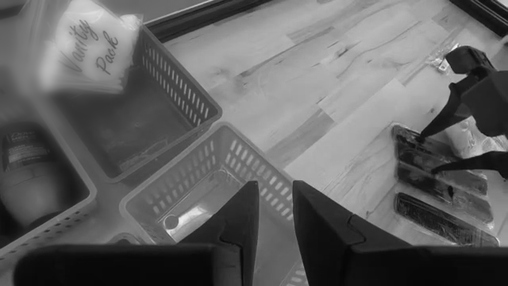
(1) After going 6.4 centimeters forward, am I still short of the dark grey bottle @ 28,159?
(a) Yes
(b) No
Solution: a
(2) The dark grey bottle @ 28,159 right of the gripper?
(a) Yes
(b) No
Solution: b
